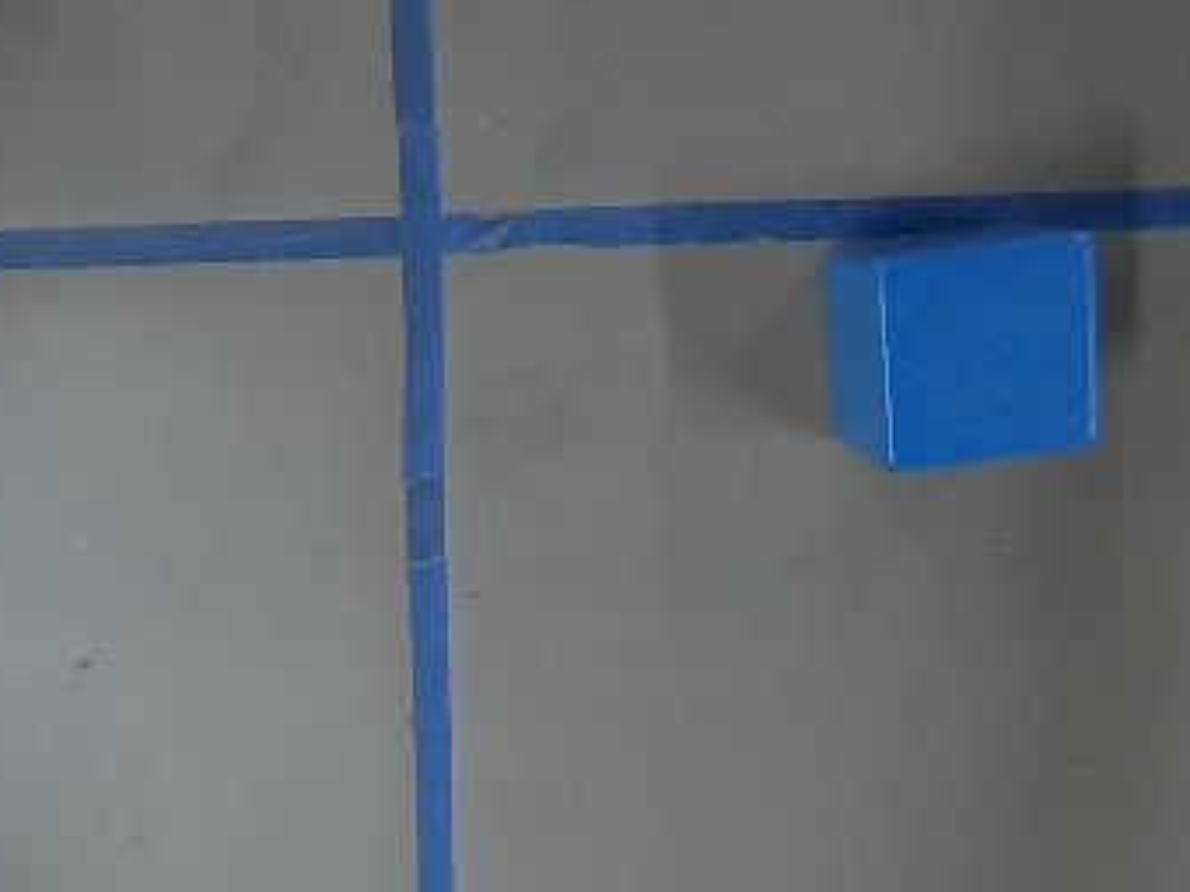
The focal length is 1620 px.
Across, is the blue block bigger than 9 centimeters? no
